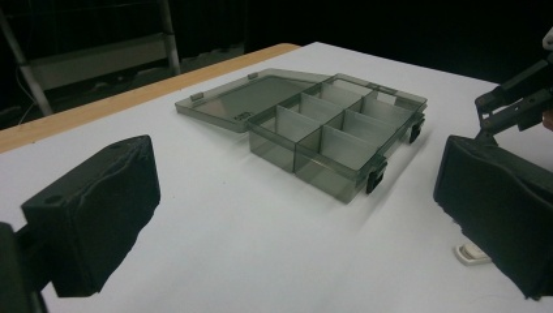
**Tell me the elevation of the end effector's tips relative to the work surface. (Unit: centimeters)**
I'd estimate 13.0 centimeters.

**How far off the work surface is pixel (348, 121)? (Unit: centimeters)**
Its height is 3.0 centimeters.

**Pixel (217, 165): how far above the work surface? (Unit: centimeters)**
Its height is 0.0 centimeters.

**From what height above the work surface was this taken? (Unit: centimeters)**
It's 19.1 centimeters up.

